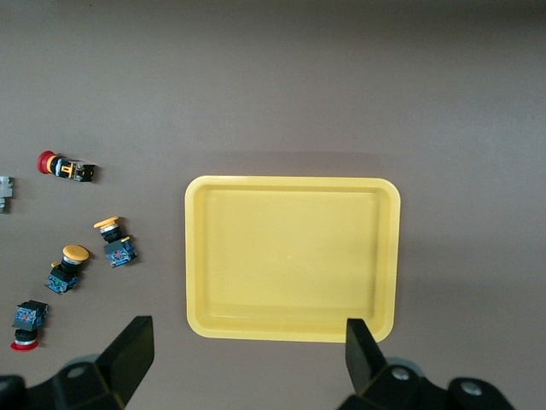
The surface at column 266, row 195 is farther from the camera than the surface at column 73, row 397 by 44.2 cm.
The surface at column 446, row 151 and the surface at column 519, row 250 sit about 20.0 cm from each other.
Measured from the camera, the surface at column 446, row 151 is 51.5 cm away.
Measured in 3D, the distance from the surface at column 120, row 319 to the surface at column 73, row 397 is 54.5 cm.
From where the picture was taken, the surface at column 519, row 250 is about 52.5 cm away.
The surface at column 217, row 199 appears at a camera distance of 54.1 cm.
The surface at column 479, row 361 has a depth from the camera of 54.7 cm.
